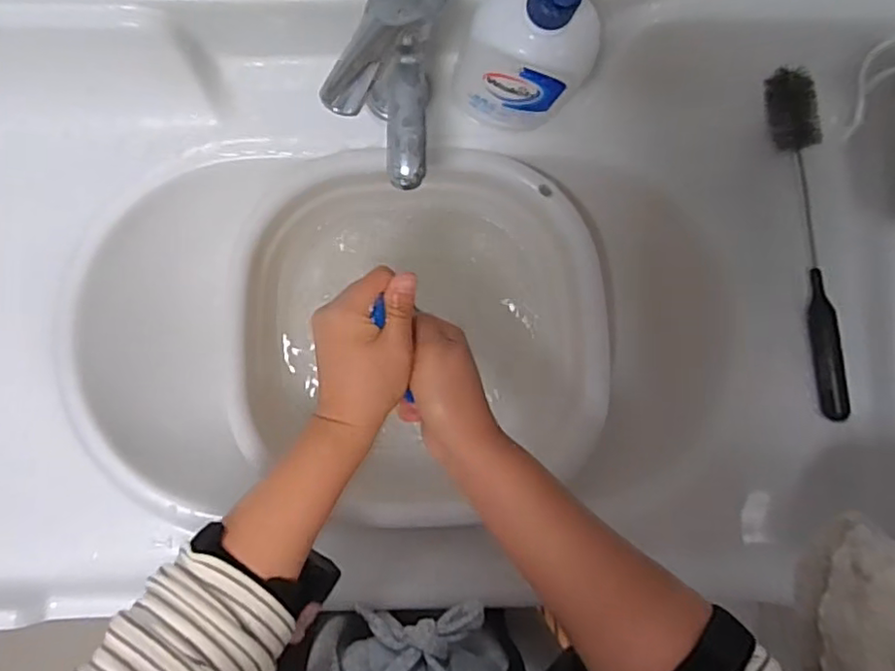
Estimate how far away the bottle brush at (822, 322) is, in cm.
50.8
